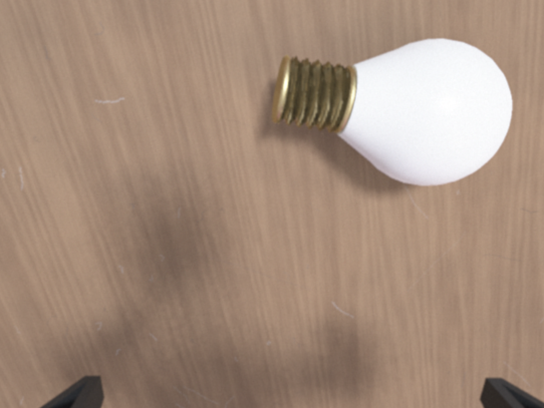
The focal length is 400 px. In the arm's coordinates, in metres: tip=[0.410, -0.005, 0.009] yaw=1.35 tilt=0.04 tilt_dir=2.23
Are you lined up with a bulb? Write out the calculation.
Bulb: pixel (405, 108)
Where the gripper would land: (266, 213)
Offset right in the image ≈ 0.042 m
Offset up in the image ≈ 0.059 m
Image right, in the arm's axes = (cos(yaw), sin(yaw)) = (cos(1.35), sin(1.35)) = (0.219, 0.976)
Image up, in the arm's axes = (-sin(yaw), cos(yaw)) = (-0.976, 0.219)
Move = offset right × image right + offset up × image up = 0.042 × (0.219, 0.976) + 0.059 × (-0.976, 0.219) = (-0.048, 0.054) m
New position = tip + move = (0.410, -0.005) + (-0.048, 0.054) = (0.362, 0.049) m
Length of the move = √((-0.048)² + 0.054²) = 0.072 m
Lined up (within 0.02 m)? 0.072 ≥ 0.02, so no
